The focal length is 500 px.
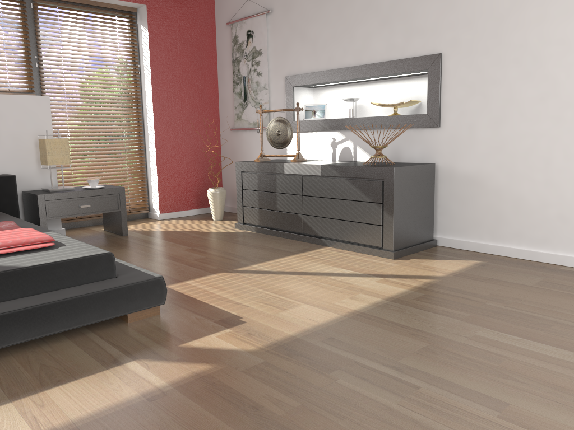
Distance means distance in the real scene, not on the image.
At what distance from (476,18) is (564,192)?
1.26m

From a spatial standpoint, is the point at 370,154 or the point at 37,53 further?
the point at 37,53

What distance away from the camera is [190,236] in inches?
166

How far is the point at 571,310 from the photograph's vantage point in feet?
7.50

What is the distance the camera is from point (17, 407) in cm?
155

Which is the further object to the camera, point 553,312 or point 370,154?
point 370,154

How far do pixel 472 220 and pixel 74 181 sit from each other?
3.51 meters

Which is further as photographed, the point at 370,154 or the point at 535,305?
the point at 370,154

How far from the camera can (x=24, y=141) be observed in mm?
4089

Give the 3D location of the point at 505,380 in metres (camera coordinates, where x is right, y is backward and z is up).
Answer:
(0.73, -1.66, -0.55)

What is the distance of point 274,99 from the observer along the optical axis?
480 cm

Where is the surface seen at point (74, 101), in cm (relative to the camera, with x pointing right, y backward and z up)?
(-196, -459, 105)

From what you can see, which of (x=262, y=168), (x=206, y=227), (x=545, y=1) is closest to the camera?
(x=545, y=1)

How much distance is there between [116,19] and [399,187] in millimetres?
3295

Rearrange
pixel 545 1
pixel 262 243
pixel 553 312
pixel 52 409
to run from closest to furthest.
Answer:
1. pixel 52 409
2. pixel 553 312
3. pixel 545 1
4. pixel 262 243

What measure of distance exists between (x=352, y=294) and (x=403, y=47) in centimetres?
206

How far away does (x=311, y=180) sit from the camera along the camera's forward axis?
149 inches

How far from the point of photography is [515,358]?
5.95 ft

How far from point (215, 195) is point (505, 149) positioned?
2710 mm

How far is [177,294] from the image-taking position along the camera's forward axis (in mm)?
2653

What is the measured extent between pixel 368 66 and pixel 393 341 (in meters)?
2.57

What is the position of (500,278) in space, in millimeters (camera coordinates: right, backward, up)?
(1205, -2807, -359)

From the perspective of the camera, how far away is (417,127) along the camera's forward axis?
144 inches
